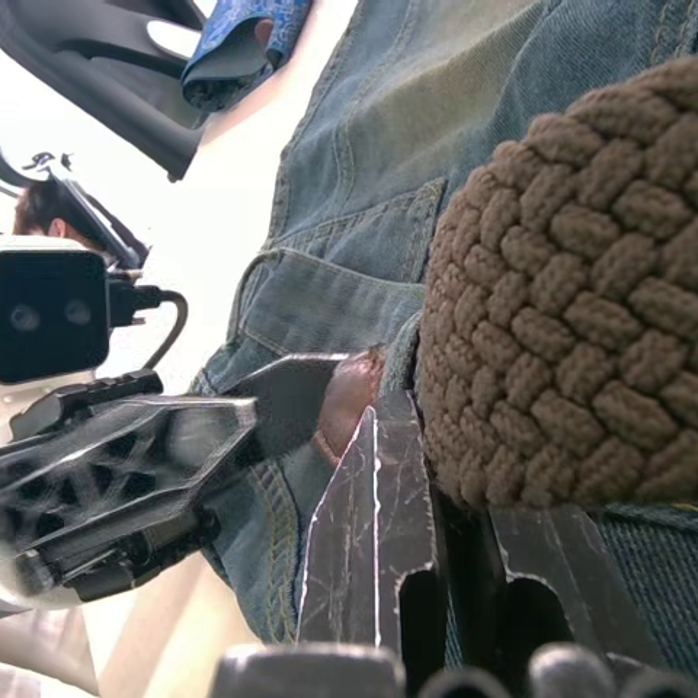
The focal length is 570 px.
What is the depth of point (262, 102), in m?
0.507
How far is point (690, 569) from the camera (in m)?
0.103
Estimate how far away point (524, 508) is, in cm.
6.5
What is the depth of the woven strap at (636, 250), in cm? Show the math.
Real size ~ 4.2 cm
Edge pixels: (636, 79), (636, 499)
Size in the image = 499 - 79 = 420 px
Depth = focal length * real size / size in the image = 570 * 4.2 / 420 = 5.7 cm
